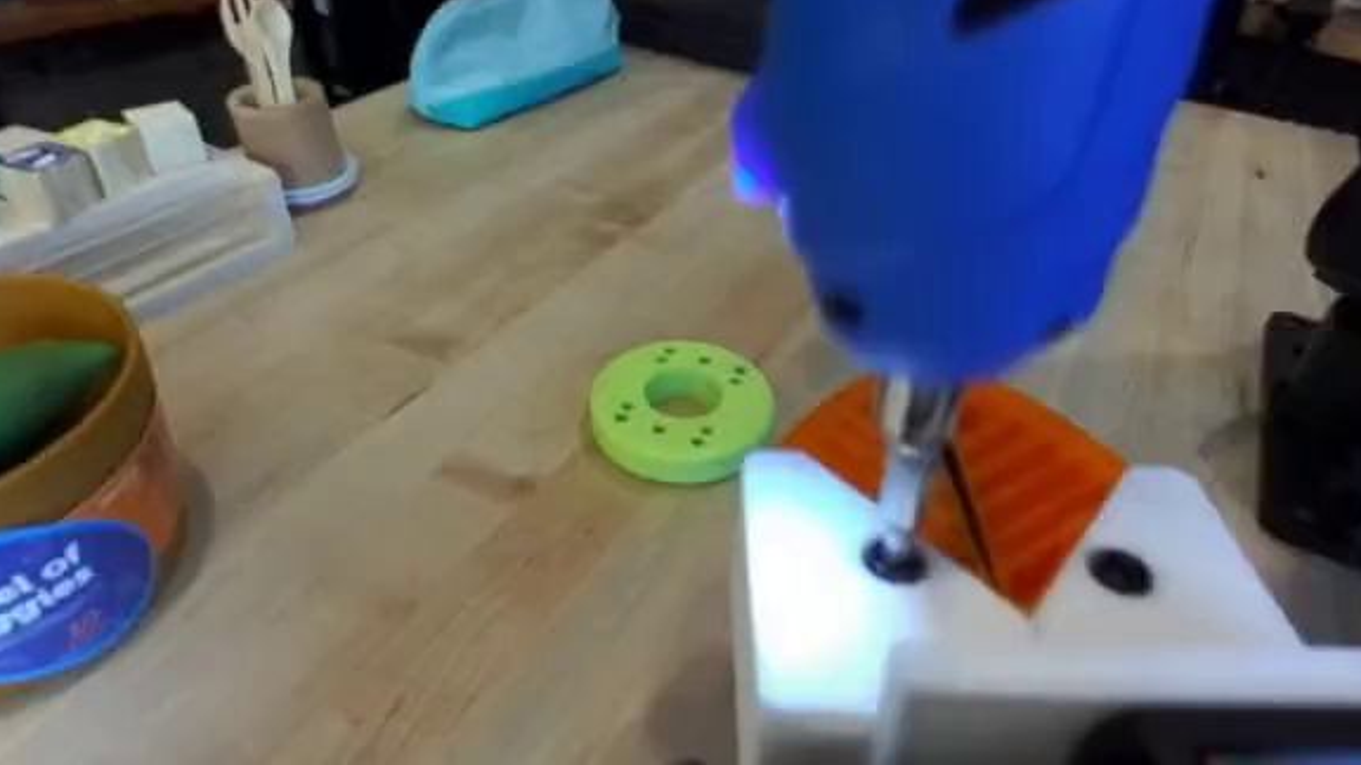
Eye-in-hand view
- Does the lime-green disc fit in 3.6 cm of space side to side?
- Nope.
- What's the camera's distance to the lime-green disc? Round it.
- 43 cm.
